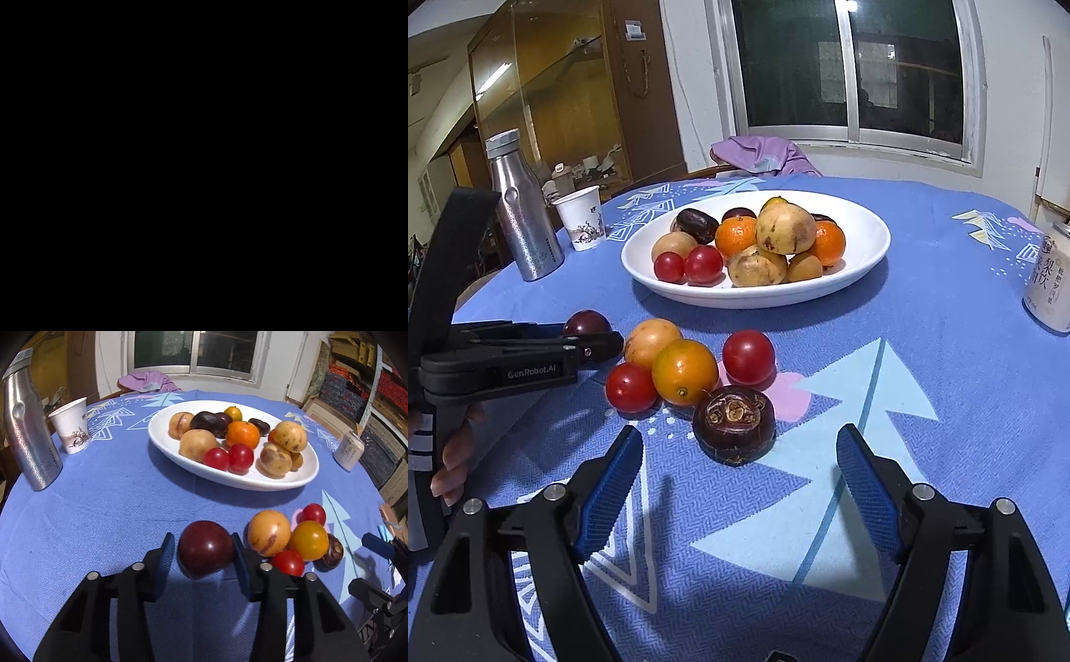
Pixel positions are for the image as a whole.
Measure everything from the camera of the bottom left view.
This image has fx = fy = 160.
The width of the dark red plum near column 205, row 551 is 4.0 cm.
The yellow-orange fruit near column 269, row 532 is at a depth of 11.2 cm.
